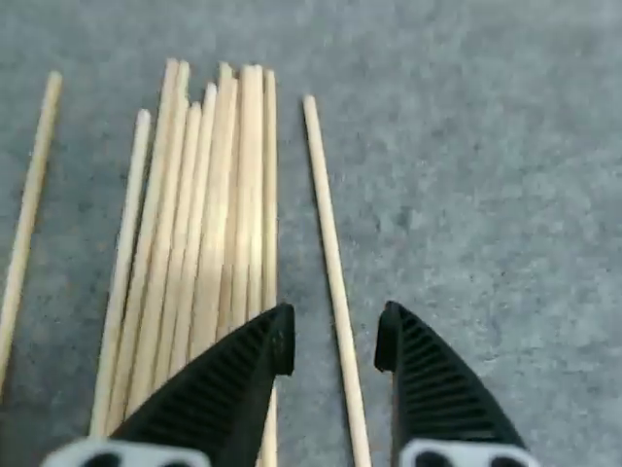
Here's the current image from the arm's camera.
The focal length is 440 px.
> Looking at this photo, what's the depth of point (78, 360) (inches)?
That's 6.9 in.
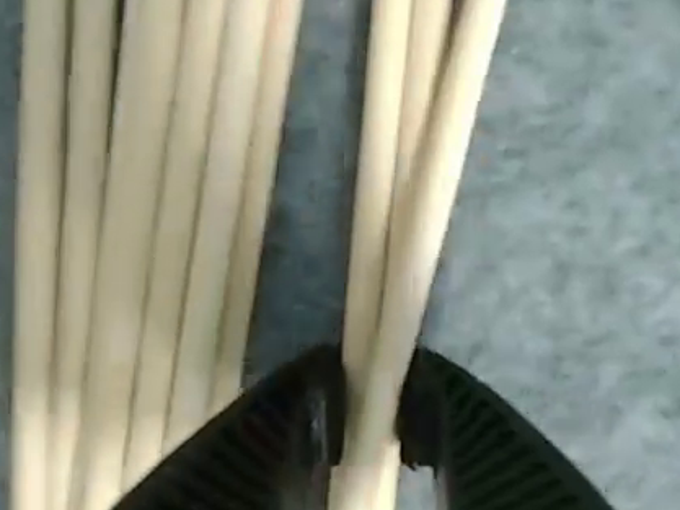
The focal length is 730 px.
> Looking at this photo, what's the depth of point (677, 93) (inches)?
That's 4.2 in.
